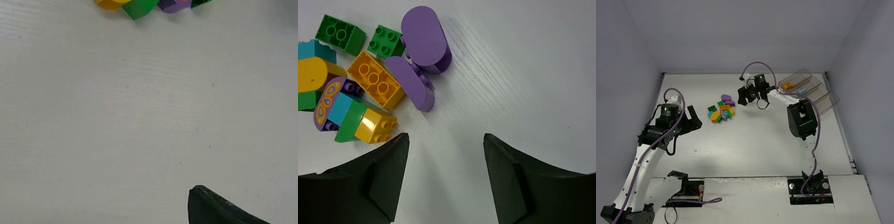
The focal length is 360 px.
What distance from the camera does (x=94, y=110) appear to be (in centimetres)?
35.1

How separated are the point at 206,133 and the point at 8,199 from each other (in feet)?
0.720

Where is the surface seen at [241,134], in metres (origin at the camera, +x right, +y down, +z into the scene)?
(0.103, 0.027, 0.427)

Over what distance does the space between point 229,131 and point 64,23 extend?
0.702ft

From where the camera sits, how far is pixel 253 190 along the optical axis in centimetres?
43.9

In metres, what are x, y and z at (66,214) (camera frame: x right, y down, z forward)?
(-0.081, 0.100, 0.341)

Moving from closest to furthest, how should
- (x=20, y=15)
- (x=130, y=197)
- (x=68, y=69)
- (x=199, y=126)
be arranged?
(x=20, y=15) → (x=68, y=69) → (x=130, y=197) → (x=199, y=126)

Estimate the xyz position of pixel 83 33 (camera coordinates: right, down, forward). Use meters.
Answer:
(-0.062, -0.074, 0.344)

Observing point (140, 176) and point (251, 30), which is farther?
point (251, 30)

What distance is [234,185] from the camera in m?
0.427

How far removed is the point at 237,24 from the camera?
41.8 cm

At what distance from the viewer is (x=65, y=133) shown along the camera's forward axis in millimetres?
339

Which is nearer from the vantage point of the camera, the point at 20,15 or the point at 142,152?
the point at 20,15

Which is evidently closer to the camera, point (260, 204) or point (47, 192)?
point (47, 192)

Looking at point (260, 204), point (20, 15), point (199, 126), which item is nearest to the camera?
point (20, 15)

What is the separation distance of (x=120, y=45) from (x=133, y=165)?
0.121 meters

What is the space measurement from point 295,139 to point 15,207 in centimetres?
33.8

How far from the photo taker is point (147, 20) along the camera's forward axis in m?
0.372

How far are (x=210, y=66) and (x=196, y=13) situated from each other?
0.185ft

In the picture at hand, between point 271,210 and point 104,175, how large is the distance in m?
0.222

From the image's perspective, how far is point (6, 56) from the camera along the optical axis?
0.314m

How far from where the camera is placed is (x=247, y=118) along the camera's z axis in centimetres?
43.0

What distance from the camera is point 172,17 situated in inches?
15.10
